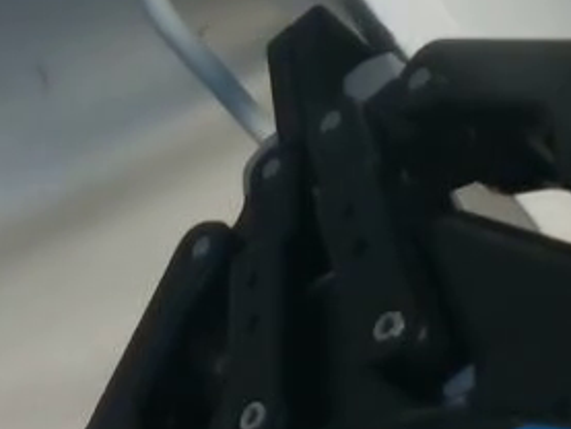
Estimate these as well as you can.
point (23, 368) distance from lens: 0.57 m.
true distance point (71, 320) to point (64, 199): 0.06 m.
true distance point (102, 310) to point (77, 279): 0.02 m.
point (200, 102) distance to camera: 0.58 m.
